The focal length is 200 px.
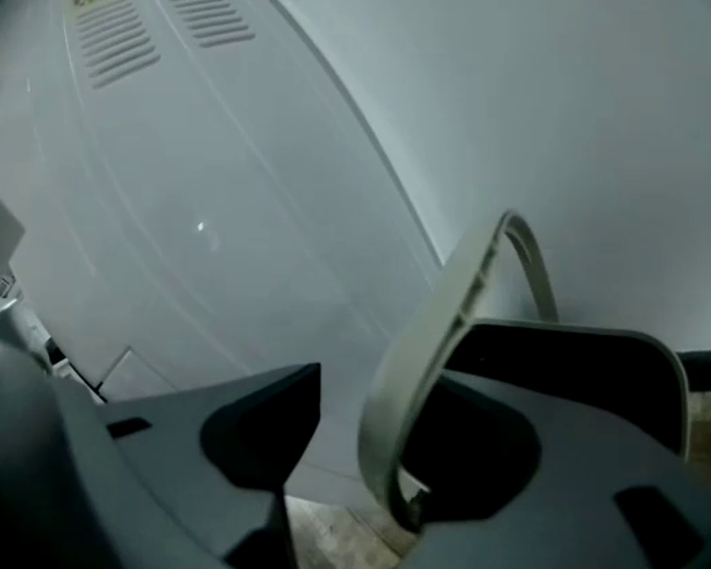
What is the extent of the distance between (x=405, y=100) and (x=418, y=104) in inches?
0.47

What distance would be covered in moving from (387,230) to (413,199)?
42mm

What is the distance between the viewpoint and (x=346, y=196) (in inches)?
7.24

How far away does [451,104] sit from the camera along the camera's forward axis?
0.101 metres

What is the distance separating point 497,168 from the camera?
114mm

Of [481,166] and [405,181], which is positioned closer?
[481,166]

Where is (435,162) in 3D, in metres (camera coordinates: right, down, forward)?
(0.065, -0.101, 0.146)

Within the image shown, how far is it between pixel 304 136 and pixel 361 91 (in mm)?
64

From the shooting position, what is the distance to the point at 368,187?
185 millimetres

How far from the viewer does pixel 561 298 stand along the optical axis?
0.145 m

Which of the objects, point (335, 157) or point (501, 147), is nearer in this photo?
point (501, 147)

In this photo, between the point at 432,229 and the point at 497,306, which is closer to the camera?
the point at 432,229

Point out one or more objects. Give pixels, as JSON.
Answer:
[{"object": "handle", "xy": [432, 345]}]

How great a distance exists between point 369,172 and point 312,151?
5.6 centimetres

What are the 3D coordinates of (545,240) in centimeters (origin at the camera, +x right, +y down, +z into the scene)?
(15.4, -3.4, 12.5)

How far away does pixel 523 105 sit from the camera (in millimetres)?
73

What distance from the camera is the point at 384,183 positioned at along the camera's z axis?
186 mm

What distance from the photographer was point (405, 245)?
216 millimetres
